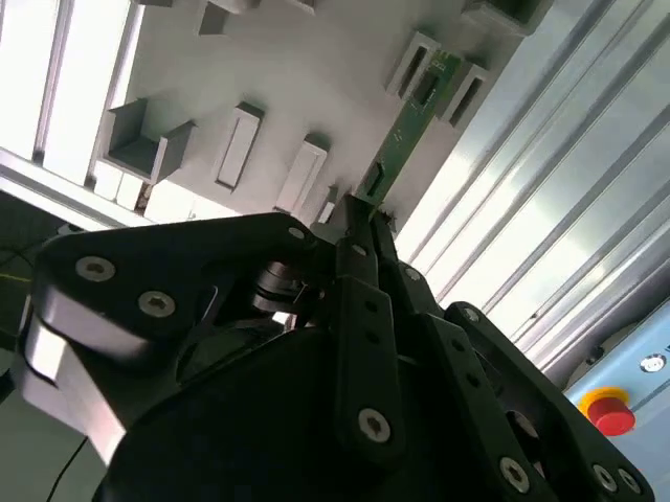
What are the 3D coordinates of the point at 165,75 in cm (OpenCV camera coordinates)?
(-10.7, -11.0, 26.2)

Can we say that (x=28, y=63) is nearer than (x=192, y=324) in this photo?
No

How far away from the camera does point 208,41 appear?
250 millimetres

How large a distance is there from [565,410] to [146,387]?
89 mm

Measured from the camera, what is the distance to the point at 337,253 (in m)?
0.119

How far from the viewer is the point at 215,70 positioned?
25.8 cm

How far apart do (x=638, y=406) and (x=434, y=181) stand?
0.805ft

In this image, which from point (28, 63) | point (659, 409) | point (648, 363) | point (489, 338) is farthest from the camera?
point (659, 409)

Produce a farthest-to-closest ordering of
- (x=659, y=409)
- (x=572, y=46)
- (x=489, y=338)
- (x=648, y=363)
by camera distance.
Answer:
(x=659, y=409) > (x=648, y=363) > (x=572, y=46) > (x=489, y=338)

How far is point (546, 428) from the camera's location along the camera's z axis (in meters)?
0.093

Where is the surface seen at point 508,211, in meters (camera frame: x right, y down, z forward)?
(0.126, -0.027, 0.297)

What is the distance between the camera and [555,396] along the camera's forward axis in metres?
0.098

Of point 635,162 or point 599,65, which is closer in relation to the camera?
point 599,65

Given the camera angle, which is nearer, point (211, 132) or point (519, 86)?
point (519, 86)

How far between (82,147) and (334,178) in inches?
7.28

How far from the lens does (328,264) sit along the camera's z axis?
0.387ft

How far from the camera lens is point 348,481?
0.060 meters

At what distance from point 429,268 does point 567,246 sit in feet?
0.335

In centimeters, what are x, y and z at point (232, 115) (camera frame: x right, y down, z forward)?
(-6.3, -8.4, 26.0)

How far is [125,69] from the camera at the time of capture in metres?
0.269

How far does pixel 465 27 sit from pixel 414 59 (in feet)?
0.129

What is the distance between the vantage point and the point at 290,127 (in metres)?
0.271

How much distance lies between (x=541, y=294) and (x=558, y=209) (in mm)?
73
